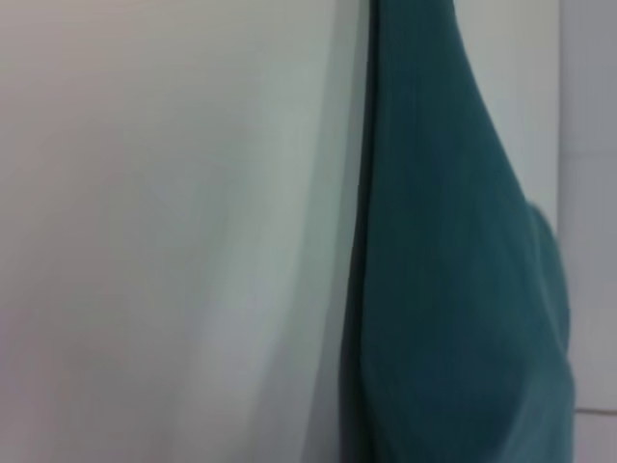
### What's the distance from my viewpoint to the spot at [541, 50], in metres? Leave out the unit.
0.755

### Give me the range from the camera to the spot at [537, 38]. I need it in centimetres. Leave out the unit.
73.2

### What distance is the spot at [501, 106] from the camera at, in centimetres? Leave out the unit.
49.4

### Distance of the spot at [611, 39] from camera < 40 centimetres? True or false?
false

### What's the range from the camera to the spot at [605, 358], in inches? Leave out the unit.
29.8

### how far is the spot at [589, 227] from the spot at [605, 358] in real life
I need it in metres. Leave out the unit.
0.191

